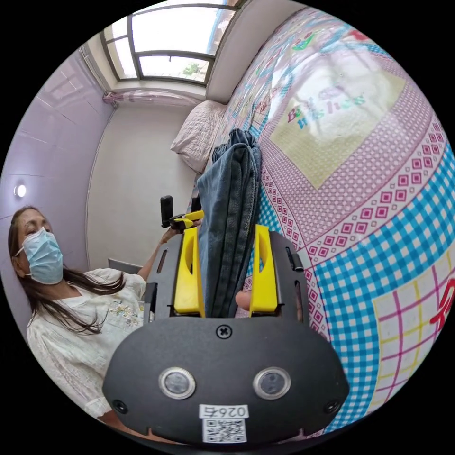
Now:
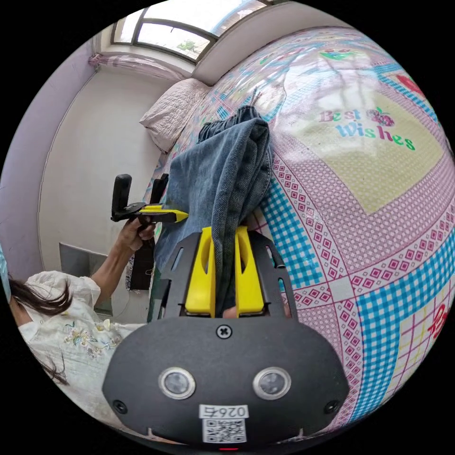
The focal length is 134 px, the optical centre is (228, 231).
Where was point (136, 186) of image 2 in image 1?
[178, 206]
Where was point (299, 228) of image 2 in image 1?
[275, 216]
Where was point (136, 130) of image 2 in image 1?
[169, 156]
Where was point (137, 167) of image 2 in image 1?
[176, 189]
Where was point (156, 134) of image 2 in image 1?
[187, 157]
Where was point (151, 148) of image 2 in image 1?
[186, 170]
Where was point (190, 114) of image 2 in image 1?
[214, 135]
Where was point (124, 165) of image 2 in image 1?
[164, 189]
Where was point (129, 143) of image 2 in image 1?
[165, 169]
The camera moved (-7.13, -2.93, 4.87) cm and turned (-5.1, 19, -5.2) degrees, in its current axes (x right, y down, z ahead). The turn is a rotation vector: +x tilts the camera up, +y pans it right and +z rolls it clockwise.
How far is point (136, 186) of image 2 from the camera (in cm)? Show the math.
Match in image 1: (178, 206)
Lens distortion: too large to triangulate
Estimated depth ~ 172.2 cm
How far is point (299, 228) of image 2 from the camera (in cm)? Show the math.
Match in image 1: (275, 216)
Lens distortion: too large to triangulate
Estimated depth ~ 13.3 cm
